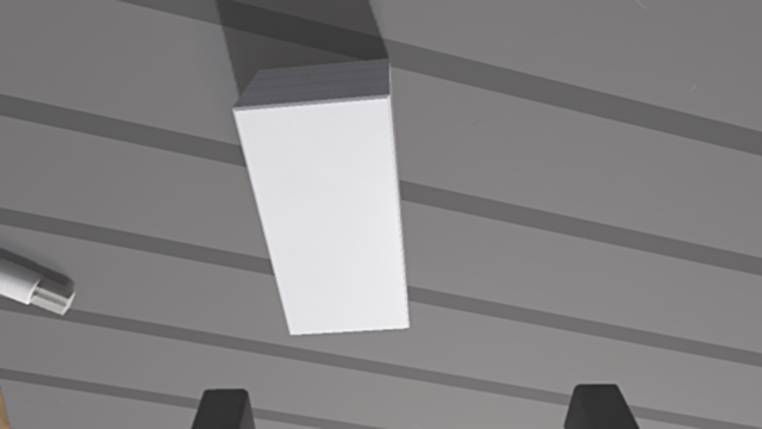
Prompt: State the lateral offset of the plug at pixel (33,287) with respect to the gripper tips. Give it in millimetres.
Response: 163 mm to the left

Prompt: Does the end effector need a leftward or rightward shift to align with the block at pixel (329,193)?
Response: left

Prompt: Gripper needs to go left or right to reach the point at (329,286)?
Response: left

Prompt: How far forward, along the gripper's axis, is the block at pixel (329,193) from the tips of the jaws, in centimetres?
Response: 7.8 cm

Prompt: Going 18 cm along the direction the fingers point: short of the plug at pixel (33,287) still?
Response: no

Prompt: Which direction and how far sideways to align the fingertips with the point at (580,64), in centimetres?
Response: 6.9 cm to the right

